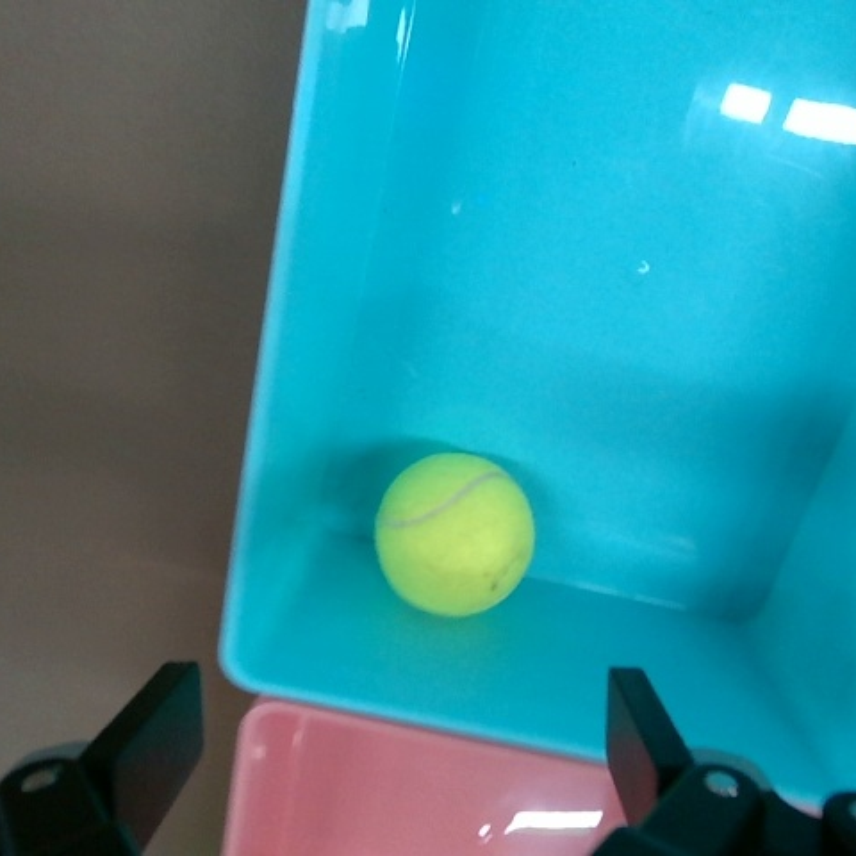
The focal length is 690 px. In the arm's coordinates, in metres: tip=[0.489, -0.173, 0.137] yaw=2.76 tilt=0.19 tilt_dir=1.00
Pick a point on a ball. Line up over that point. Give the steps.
Ball: pixel (452, 532)
Going straight down, the gripper lands at: (435, 497)
Gap right in the picture ~ 0.006 m
Gap up in the picture ~ -0.013 m
Picture right, in the arm's axes = (cos(yaw), sin(yaw)) = (cos(2.76), sin(2.76)) = (-0.928, 0.372)
Picture up, in the arm's axes = (-sin(yaw), cos(yaw)) = (-0.372, -0.928)
Move = gap right * picture right + gap up * picture up = 0.006 * (-0.928, 0.372) + (-0.013) * (-0.372, -0.928) = (-0.001, 0.014) m
Target = tip + move = (0.489, -0.173) + (-0.001, 0.014) = (0.488, -0.159) m
Length of the move = sqrt((-0.001)**2 + 0.014**2) = 0.014 m
Lined up before moving (within 0.02 m)? 0.014 < 0.02, so yes
